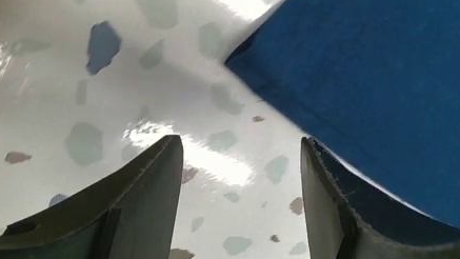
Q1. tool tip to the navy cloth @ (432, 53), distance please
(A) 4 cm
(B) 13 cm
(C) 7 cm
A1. B

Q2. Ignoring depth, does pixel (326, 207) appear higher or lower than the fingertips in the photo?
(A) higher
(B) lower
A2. B

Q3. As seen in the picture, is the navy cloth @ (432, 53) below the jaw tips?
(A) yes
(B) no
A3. B

